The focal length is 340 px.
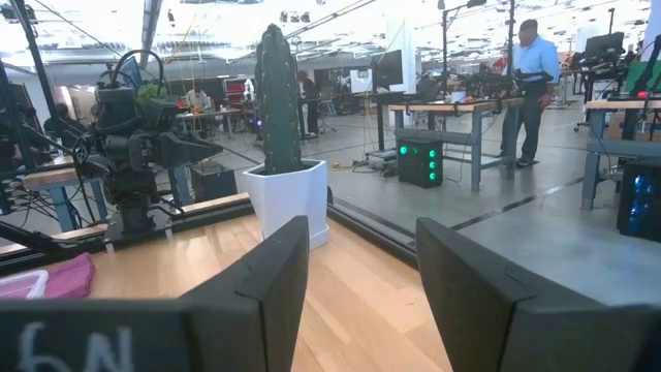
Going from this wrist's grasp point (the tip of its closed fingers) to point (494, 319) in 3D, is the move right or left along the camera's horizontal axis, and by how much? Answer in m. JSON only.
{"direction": "right", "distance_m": 0.021}

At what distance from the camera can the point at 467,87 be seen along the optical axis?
326.9 centimetres

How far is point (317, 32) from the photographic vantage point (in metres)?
4.598

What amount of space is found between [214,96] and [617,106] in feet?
14.285

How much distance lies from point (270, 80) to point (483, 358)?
51.7cm

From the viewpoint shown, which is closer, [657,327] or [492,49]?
[657,327]

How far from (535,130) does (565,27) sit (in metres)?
1.730

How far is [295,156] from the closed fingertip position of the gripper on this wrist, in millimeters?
474

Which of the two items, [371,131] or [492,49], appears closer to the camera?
[492,49]

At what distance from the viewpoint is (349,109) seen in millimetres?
4974

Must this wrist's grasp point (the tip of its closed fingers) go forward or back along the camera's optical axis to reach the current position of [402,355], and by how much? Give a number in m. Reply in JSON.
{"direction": "forward", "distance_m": 0.224}

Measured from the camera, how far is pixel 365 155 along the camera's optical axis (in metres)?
4.715

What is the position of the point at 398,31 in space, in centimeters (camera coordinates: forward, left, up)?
(389.3, -80.2, 180.1)

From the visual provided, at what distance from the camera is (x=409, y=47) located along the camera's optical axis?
12.157 ft

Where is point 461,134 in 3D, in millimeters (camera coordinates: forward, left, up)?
(3429, -1353, 520)

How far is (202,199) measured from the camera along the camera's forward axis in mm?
2520

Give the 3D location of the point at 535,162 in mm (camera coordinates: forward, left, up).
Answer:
(4019, -2496, 275)

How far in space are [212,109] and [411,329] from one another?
15.653 feet

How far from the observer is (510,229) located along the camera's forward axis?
243.0cm

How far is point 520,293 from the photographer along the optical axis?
60 millimetres

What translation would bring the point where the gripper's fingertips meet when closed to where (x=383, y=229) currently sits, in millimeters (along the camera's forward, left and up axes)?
(489, -86, -61)

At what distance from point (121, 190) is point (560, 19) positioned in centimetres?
533.6

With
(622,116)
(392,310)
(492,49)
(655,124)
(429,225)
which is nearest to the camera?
(429,225)

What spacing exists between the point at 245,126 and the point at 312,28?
1.679m

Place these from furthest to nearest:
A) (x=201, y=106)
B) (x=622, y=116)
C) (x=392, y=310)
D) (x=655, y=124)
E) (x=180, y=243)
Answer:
(x=201, y=106), (x=622, y=116), (x=655, y=124), (x=180, y=243), (x=392, y=310)

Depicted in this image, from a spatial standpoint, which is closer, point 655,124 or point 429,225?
point 429,225

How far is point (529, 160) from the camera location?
12.672 feet
